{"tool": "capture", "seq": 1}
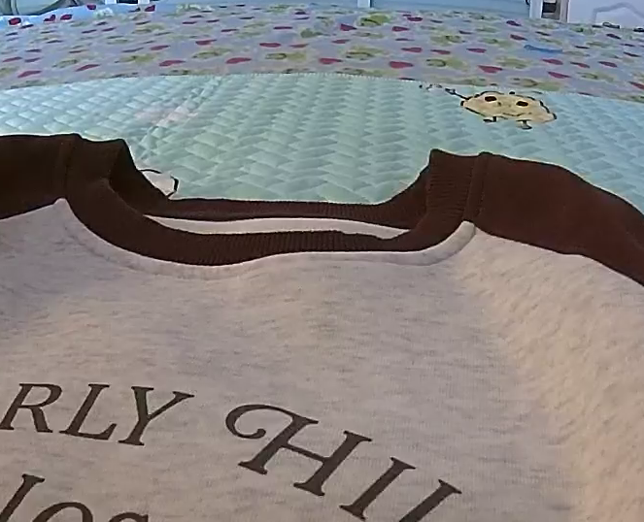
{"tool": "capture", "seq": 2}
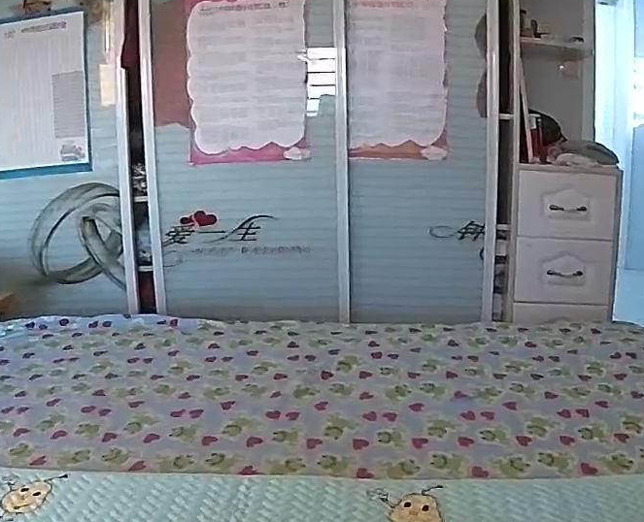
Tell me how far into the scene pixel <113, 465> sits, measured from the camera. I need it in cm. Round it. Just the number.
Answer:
104
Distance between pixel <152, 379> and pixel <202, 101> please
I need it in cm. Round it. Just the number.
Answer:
122
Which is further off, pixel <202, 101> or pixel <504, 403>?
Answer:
pixel <202, 101>
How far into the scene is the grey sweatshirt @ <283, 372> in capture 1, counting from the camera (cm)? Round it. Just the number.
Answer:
20
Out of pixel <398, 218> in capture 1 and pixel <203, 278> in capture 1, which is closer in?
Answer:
pixel <203, 278> in capture 1
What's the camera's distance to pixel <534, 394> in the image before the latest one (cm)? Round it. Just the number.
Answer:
18
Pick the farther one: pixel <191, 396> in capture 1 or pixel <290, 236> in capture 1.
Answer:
pixel <290, 236> in capture 1
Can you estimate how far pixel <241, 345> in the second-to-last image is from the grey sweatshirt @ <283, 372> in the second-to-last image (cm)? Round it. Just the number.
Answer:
2
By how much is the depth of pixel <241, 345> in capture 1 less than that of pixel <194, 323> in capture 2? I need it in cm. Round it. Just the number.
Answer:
147
